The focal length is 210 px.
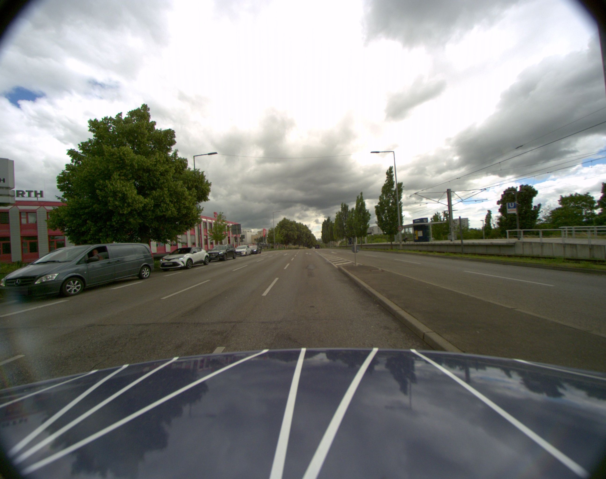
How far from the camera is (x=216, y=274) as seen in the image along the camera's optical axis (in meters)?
11.9

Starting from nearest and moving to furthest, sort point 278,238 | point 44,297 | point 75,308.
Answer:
point 75,308 < point 44,297 < point 278,238

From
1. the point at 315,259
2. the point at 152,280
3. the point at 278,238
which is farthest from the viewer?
the point at 278,238

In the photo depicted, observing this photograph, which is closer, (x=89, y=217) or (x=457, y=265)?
(x=457, y=265)

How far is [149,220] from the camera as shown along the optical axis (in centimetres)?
1432

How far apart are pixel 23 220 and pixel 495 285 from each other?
42.7 meters

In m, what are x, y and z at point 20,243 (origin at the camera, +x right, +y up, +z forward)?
(-32.38, -0.18, 24.33)

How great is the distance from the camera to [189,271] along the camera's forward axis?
13.7 meters

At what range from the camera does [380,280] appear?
25.7ft

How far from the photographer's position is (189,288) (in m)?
8.24

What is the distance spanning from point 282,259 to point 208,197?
8.75m

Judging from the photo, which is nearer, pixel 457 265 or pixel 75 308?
pixel 75 308

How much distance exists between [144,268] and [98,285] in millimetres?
2492

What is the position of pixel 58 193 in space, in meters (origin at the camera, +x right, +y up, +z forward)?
(-17.02, 3.34, 14.76)

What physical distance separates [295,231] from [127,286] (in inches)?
2689

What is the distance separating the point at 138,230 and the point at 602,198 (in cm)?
5625

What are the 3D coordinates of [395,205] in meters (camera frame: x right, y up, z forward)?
(10.88, 4.25, 25.28)

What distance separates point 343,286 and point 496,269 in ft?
27.2

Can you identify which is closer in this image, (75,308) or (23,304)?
(75,308)

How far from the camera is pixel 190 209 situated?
52.6 ft

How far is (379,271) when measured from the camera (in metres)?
9.76

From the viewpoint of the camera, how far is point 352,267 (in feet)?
38.0

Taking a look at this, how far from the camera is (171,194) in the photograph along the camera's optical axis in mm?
14645
